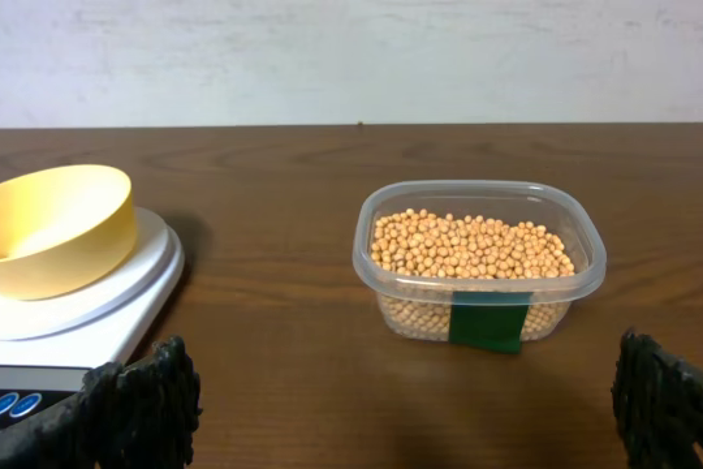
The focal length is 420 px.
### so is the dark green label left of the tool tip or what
No.

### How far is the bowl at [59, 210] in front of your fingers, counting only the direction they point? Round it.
0.23 metres.

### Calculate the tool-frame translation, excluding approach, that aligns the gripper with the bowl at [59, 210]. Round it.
Left by 0.27 metres, down by 0.05 metres.

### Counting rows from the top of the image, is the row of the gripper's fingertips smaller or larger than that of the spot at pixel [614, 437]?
Smaller.

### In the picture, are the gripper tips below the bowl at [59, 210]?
Yes.

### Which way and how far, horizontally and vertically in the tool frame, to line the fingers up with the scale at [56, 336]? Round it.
Left by 0.23 metres, down by 0.11 metres.

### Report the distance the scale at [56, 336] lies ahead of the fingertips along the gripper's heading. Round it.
0.15 metres.

